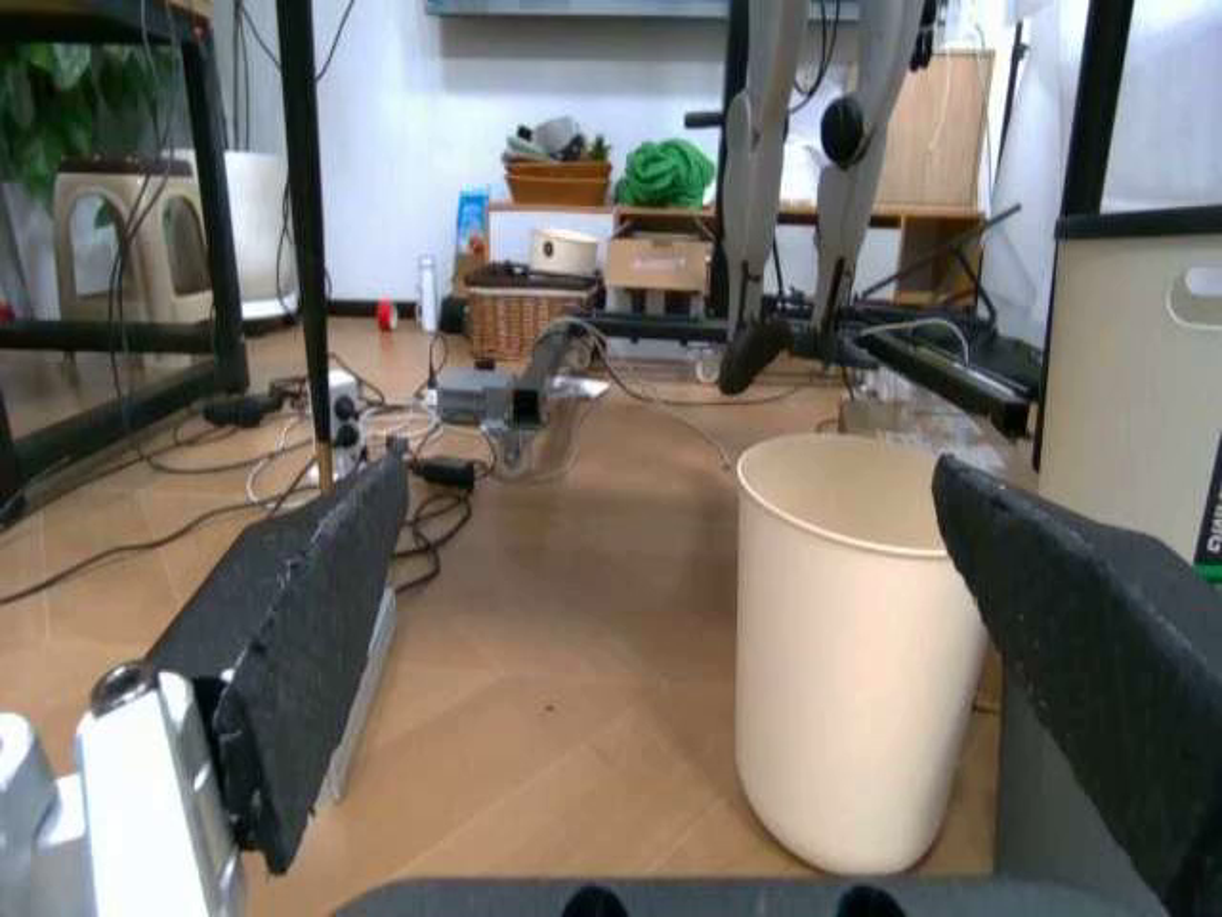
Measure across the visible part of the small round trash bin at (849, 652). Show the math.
True size ≈ 18.9 cm
Endpoints: (738, 652), (982, 654)
Size in the image = √((982 - 738)² + (654 - 652)²) = 244 px
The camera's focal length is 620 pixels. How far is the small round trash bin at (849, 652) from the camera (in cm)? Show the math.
Depth = focal length × true size / size in the image = 620 × 18.9 / 244 = 48.0 cm
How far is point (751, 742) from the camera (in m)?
0.554
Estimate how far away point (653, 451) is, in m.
1.437
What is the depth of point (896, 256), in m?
2.268
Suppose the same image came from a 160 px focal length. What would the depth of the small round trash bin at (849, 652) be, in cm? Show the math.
Depth = focal length × true size / size in the image = 160 × 18.9 / 244 = 12.4 cm
